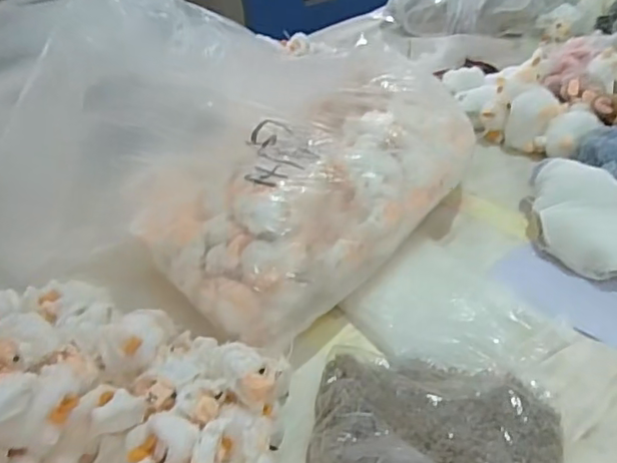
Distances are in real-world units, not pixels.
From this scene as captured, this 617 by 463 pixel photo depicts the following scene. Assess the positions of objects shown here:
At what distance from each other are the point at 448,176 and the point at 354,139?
119mm

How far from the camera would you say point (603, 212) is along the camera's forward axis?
0.646 m

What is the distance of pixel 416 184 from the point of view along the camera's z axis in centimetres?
64.0

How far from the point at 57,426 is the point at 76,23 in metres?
0.414

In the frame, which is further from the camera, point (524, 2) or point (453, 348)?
point (524, 2)

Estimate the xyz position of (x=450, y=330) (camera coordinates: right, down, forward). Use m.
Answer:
(0.149, 0.104, 0.579)

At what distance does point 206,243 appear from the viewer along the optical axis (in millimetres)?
592

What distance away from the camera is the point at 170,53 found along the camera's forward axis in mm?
709

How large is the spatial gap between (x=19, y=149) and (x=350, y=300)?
38.4 centimetres

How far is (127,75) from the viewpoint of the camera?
0.668 metres

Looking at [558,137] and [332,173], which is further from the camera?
[558,137]

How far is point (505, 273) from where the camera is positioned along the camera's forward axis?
634mm

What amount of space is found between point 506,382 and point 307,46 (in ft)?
2.559

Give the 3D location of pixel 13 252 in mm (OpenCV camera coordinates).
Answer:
(-330, 26, 663)

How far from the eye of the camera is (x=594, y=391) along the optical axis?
50.0 cm

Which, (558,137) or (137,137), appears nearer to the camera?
(137,137)

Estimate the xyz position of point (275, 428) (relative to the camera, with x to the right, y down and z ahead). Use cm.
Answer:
(-2.8, 17.4, 49.2)

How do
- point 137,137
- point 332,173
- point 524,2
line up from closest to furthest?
point 332,173
point 137,137
point 524,2

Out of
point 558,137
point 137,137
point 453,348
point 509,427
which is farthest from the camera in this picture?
point 558,137

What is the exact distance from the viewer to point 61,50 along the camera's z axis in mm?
613

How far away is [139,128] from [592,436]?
58.0 cm

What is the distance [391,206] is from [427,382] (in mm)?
200

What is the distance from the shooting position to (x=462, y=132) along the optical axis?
0.739 m
